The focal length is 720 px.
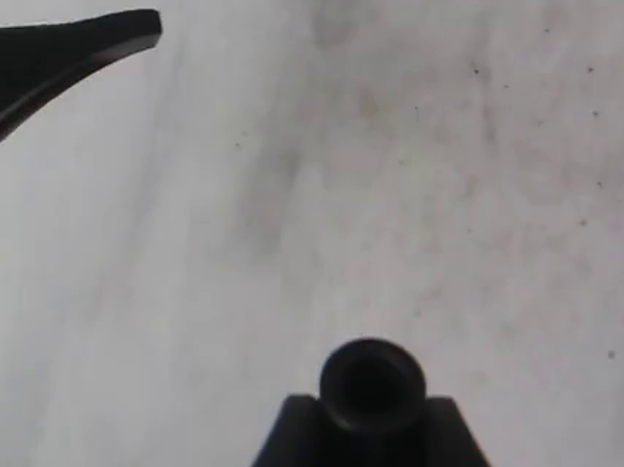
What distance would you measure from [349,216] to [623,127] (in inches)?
4.46

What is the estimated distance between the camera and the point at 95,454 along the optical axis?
38.8 centimetres

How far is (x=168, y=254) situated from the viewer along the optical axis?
366 mm

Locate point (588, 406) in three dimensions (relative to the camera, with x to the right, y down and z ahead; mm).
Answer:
(94, 59, 239)

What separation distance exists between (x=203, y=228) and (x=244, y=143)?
4.7cm

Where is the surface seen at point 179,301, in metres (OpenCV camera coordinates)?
(-0.064, 0.033, 0.361)

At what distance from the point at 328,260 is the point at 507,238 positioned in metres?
0.081

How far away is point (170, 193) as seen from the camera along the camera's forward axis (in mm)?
366

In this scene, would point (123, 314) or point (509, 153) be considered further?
point (123, 314)

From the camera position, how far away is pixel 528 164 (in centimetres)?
25.5

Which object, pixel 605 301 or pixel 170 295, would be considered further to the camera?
pixel 170 295

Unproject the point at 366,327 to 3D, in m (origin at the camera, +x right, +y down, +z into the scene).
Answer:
(0.022, 0.038, 0.291)

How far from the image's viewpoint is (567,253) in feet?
0.804

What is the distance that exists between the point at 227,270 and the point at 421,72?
13.1 cm

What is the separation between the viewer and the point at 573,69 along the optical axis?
24.7 centimetres

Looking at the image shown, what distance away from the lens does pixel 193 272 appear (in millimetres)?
356

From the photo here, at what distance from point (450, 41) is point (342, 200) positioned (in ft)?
0.256

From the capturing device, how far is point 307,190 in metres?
0.315

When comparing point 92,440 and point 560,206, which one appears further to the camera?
point 92,440

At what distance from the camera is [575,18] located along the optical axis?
0.812ft

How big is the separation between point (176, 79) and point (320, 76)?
0.283ft
